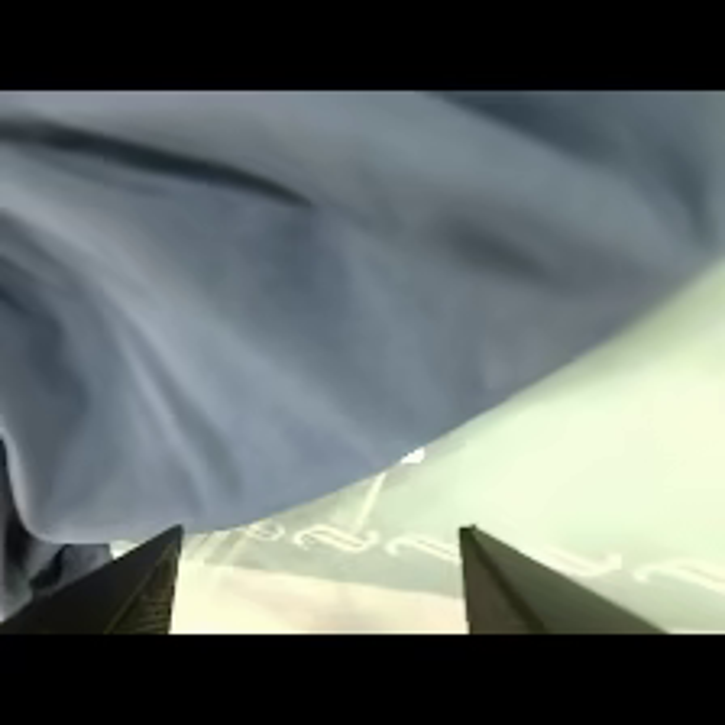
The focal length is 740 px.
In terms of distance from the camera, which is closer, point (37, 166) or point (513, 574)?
point (513, 574)

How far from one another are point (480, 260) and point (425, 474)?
0.07 m

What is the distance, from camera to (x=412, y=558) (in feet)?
0.80

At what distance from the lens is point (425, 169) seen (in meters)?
0.16

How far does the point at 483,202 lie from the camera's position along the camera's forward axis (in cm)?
16.2

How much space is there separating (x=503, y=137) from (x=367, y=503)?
0.12 m

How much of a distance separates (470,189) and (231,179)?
0.211 ft

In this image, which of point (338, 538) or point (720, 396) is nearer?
point (720, 396)

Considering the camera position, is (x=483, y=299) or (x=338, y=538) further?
(x=338, y=538)

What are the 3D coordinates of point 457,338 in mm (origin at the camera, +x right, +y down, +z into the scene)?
(36, -16, 187)

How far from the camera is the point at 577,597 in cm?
14.8

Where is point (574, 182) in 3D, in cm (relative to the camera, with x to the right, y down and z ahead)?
(5.3, -4.5, 15.2)

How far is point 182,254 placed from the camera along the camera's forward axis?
0.21 m

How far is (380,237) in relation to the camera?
181 millimetres

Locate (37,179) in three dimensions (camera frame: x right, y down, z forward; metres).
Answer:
(-0.083, -0.067, 0.222)

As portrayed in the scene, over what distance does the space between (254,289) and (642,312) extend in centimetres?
10.1

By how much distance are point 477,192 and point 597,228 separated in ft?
0.09

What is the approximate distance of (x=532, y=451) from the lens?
0.20 metres

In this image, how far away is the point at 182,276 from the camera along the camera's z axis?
217 mm

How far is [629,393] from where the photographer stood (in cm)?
17.2

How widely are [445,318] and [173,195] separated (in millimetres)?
83
